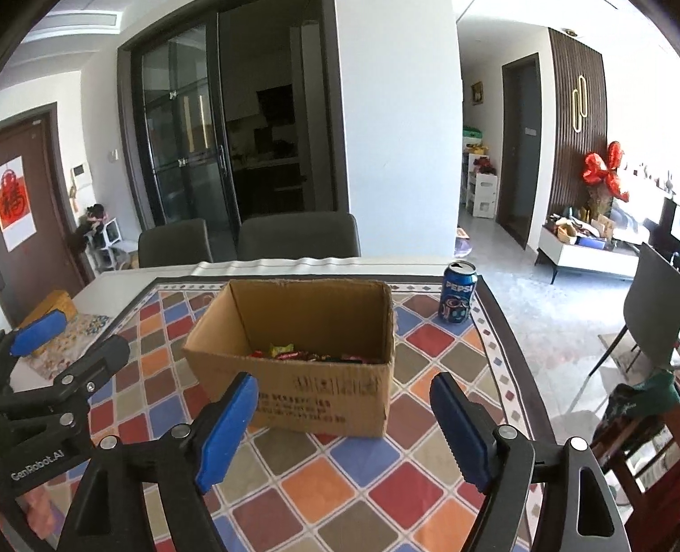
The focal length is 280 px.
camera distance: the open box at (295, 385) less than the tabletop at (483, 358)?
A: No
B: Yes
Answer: B: Yes
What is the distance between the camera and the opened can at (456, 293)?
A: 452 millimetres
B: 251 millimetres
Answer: A: 452 millimetres
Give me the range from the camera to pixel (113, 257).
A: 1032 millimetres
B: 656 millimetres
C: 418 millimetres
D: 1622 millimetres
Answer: D: 1622 millimetres
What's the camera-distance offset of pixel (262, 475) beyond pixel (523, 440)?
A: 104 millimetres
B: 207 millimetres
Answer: B: 207 millimetres
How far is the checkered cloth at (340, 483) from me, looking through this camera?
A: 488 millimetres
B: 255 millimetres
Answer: B: 255 millimetres
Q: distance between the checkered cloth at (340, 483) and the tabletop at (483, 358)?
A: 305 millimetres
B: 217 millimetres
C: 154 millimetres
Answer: A: 305 millimetres
